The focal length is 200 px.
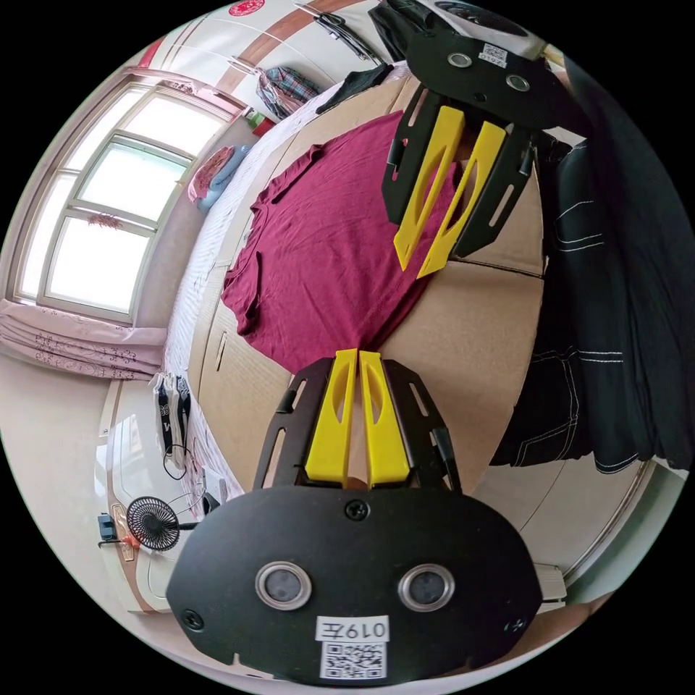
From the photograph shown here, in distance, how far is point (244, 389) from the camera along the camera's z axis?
18.80 inches

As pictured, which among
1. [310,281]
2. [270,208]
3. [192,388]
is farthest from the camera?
[192,388]

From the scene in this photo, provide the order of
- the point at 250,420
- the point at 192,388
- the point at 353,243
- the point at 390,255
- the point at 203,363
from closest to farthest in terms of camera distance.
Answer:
1. the point at 390,255
2. the point at 353,243
3. the point at 250,420
4. the point at 203,363
5. the point at 192,388

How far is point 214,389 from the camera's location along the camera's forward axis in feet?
2.072

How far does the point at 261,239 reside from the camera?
1.758 feet

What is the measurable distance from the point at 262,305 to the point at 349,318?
271mm

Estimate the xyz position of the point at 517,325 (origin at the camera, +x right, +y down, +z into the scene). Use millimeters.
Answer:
(181, -28, 177)

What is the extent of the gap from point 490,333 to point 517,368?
49 millimetres

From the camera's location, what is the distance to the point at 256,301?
467 mm

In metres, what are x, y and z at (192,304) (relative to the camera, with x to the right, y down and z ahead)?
(-1.169, -0.345, 1.215)

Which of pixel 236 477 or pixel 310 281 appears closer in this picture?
pixel 310 281

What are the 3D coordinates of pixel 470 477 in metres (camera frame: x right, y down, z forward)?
(0.138, 0.145, 0.184)

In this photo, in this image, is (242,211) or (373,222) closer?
(373,222)

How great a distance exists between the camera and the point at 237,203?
3.414 feet

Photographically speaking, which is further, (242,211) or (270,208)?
(242,211)

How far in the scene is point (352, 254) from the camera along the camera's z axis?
0.999 ft

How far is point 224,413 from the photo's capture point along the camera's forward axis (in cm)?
55.4

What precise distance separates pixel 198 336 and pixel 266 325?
752 mm

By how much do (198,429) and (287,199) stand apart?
102.6 centimetres

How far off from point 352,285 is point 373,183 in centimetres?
21.4

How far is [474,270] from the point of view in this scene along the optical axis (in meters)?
0.209

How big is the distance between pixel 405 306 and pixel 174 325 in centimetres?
237.7

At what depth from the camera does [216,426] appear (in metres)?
0.604
